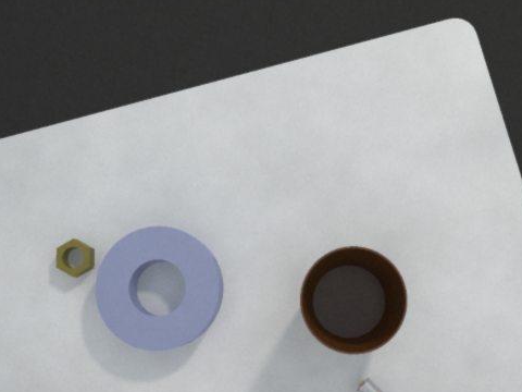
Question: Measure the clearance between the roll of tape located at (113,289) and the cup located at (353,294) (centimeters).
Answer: 5.0 cm

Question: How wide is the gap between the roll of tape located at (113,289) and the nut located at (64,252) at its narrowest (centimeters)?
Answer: 0.8 cm

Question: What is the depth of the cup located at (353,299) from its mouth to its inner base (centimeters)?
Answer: 6.3 cm

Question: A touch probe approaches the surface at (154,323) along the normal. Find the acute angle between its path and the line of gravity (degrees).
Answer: 0°

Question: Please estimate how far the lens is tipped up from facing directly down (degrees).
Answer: 9°

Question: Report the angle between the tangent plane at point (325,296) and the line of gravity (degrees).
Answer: 90°

